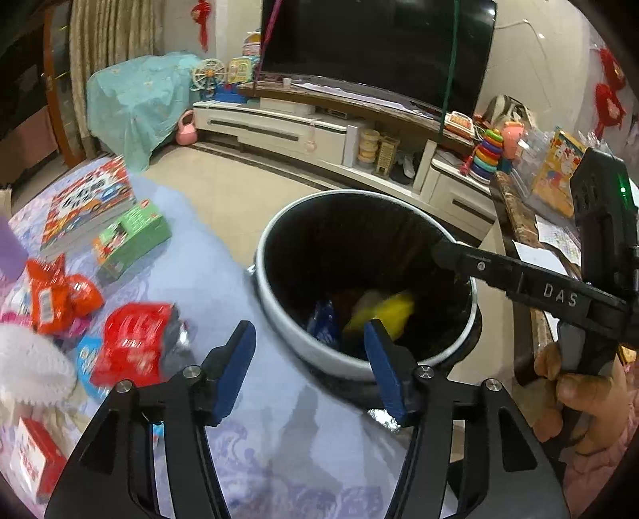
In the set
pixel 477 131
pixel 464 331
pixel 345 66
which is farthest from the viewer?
pixel 345 66

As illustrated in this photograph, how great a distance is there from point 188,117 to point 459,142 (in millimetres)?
1659

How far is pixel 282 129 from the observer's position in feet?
3.713

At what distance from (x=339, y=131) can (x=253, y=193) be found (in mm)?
502

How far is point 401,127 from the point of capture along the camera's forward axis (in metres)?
0.872

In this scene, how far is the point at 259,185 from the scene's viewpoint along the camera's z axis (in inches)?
46.65

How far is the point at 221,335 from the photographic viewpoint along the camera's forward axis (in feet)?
0.540

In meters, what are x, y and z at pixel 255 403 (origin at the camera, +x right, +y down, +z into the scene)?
(-0.034, 0.091, 0.139)

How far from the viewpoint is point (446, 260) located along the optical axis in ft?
0.471

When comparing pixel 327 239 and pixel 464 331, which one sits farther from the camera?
pixel 327 239

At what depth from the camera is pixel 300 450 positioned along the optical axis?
122mm

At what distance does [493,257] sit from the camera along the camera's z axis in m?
0.115

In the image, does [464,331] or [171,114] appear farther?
[171,114]

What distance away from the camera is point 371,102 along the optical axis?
2.991 ft

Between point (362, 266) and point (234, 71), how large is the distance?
1604mm

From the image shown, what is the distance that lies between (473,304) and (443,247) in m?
0.071

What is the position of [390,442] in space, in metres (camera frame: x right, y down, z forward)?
(0.057, 0.124, 0.129)
